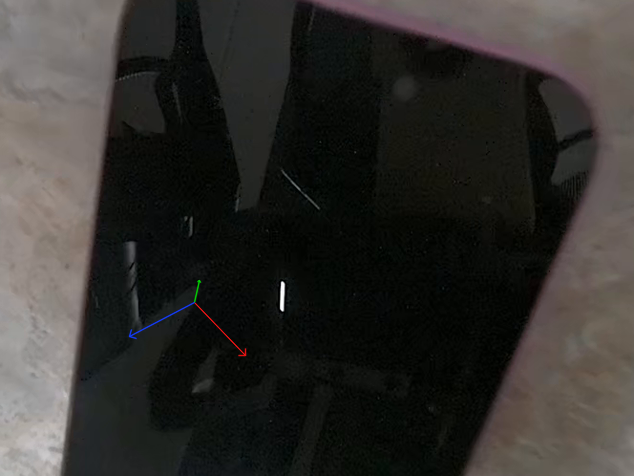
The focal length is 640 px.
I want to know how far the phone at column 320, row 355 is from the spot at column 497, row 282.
0.032 meters.
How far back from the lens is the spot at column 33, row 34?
0.109 meters.
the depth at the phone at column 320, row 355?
0.112 meters.
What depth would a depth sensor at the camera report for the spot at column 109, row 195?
0.111 meters.
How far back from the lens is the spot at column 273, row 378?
0.114 meters.
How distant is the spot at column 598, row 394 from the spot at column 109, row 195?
0.090 meters.
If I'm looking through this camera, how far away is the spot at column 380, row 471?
0.116 meters.
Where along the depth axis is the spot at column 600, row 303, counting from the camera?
0.106 meters.
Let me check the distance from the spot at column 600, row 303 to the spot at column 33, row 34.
0.103 meters.
